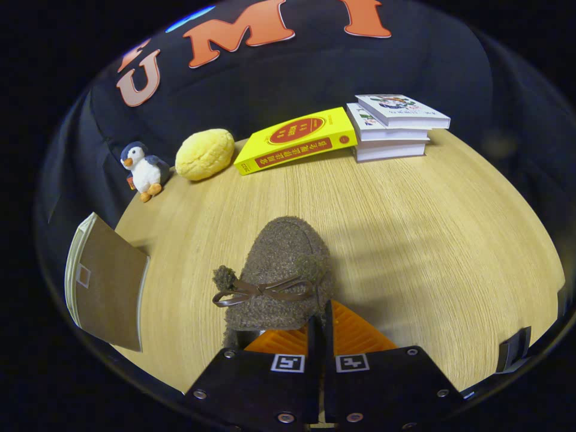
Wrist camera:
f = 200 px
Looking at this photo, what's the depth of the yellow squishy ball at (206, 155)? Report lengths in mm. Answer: approx. 435 mm
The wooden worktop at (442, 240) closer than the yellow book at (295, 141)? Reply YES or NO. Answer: YES
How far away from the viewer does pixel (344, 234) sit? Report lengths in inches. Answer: approx. 10.0 in
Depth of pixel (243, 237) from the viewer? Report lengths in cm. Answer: approx. 31.0 cm
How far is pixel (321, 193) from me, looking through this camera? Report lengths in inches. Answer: approx. 12.5 in
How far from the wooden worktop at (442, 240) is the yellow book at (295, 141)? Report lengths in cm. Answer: approx. 32.5 cm
